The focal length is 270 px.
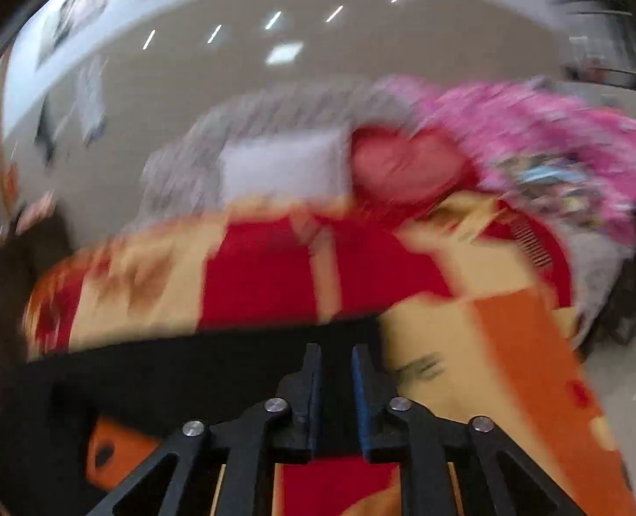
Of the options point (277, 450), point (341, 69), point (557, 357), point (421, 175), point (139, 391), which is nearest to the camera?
point (277, 450)

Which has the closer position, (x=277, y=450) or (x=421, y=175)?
(x=277, y=450)

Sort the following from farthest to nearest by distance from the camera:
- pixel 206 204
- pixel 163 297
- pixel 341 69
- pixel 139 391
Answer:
pixel 341 69 > pixel 206 204 > pixel 163 297 > pixel 139 391

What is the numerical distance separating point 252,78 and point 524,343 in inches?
52.60

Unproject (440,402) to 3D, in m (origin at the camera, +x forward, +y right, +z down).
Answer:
(0.145, 0.081, 0.094)

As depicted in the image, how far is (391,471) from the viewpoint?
0.121 metres

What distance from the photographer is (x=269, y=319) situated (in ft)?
0.744

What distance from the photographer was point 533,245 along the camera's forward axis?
0.366m

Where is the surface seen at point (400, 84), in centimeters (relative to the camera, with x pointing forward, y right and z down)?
(89.2, 31.9, -71.8)

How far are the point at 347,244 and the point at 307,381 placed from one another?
0.201 m

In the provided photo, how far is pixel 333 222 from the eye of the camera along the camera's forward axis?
0.389 m

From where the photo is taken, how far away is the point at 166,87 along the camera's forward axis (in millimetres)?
988

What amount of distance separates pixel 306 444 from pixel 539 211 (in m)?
0.698

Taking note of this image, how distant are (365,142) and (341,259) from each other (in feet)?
2.285

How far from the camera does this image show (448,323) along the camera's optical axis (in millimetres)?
191

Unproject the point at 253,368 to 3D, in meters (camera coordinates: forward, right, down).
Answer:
(0.193, -0.051, 0.085)

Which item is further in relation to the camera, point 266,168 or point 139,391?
point 266,168

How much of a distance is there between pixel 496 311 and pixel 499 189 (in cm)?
60.9

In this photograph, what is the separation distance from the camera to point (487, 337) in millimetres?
175

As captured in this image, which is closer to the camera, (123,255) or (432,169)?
(123,255)

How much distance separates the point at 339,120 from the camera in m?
0.843

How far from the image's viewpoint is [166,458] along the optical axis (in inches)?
1.92

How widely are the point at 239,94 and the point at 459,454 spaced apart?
1.355m
